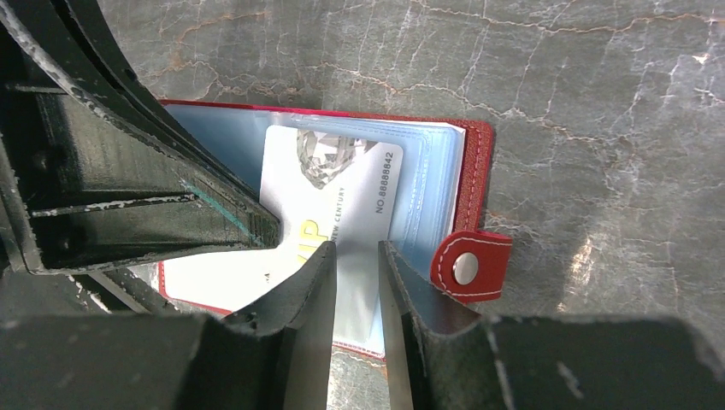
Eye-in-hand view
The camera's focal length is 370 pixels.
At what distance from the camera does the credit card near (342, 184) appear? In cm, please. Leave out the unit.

15.2

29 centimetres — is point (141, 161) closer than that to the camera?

yes

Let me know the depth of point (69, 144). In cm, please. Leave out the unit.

12.4

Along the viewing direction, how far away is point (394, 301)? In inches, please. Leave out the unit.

3.5

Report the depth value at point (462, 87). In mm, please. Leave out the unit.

143

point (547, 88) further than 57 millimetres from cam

yes

